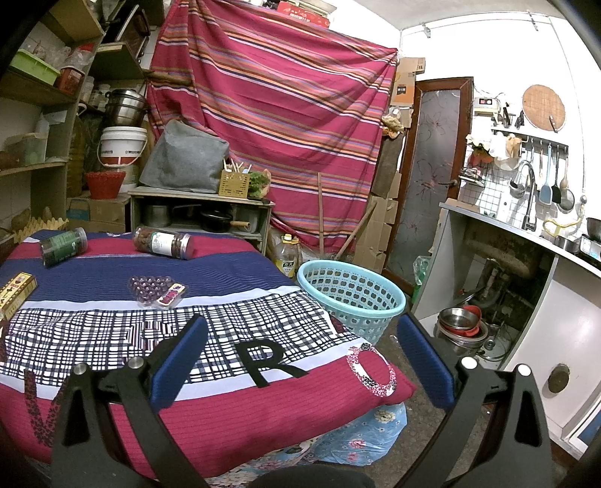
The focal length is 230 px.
- How much distance separates the camera from the spot at pixel (321,110)? Give it in meters. Roughly is fine.
- 1.5m
- Check whether the distance from the camera to the spot at pixel (447,104) is below 2.9m. Write 1 for yes and 0 for no.
- 1
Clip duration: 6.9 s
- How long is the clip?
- The clip is 6.9 s long.
- Find the distance between the spot at pixel (235,125) and the camera. Give it in meters. Roughly is fine.
- 1.3m
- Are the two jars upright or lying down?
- The two jars are lying on their sides.
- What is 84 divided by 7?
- It's 12.
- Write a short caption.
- A cluttered kitchen with a cloth-covered table, seen from between a gripper's fingers.
- which one is more distant the spot at pixel (369,85) or the spot @ (156,291)
- the spot at pixel (369,85)
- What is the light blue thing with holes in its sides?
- It is a plastic basket.
